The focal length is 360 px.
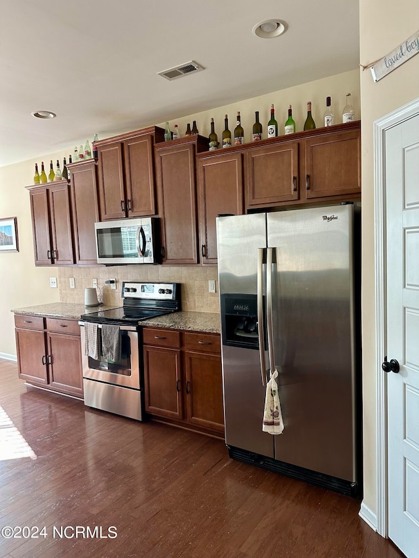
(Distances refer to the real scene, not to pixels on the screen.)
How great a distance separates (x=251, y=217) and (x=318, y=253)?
0.50 m

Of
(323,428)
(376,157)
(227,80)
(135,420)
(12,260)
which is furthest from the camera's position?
(12,260)

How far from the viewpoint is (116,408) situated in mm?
3363

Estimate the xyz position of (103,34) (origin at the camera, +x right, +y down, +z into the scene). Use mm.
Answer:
(-624, -1437, 2141)

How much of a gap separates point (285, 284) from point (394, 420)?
3.03 feet

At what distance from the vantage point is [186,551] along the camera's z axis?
1827mm

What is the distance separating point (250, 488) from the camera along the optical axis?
7.54 feet

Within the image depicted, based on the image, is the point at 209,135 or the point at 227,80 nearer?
the point at 227,80

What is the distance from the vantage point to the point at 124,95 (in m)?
3.00

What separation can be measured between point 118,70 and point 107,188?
1.30 metres

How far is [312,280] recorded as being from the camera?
2.17 meters

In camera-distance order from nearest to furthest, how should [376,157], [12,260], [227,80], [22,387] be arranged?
[376,157]
[227,80]
[22,387]
[12,260]

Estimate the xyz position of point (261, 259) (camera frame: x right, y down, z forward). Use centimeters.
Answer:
(33, -12, 229)

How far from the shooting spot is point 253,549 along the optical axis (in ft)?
6.00

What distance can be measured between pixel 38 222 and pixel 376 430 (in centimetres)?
411

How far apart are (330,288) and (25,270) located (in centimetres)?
453

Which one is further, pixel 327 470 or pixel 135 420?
pixel 135 420

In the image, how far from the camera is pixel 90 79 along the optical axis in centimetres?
269

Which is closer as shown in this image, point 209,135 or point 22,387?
point 209,135

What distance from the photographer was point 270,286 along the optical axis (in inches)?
88.4

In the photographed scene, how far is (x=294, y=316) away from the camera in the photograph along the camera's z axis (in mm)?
2254

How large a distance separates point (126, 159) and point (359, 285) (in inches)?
98.0

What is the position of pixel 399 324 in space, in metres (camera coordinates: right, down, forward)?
(0.90, 0.22, 1.72)
